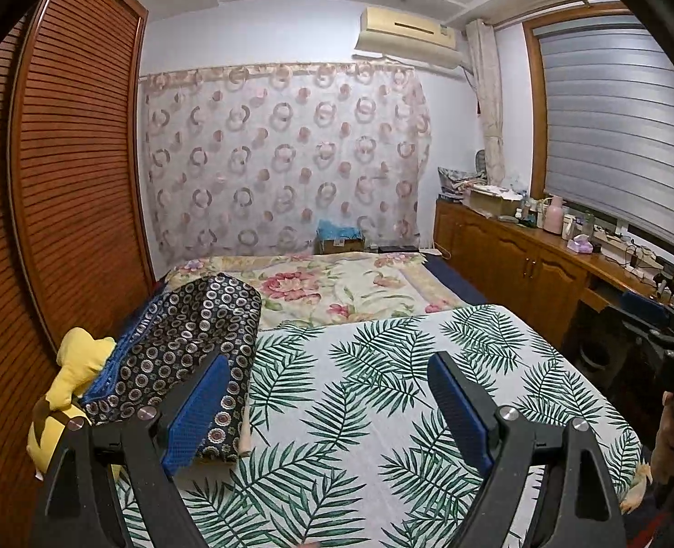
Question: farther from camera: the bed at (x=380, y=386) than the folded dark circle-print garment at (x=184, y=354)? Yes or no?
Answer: yes

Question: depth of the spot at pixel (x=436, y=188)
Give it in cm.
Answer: 219.3 cm

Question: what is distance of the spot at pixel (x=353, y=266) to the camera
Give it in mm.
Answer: 1387 mm

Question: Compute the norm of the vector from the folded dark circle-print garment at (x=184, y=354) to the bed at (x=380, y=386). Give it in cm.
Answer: 24.9 cm

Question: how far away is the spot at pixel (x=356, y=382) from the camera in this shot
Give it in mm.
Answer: 349 mm

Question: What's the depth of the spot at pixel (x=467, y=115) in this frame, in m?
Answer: 1.967 m

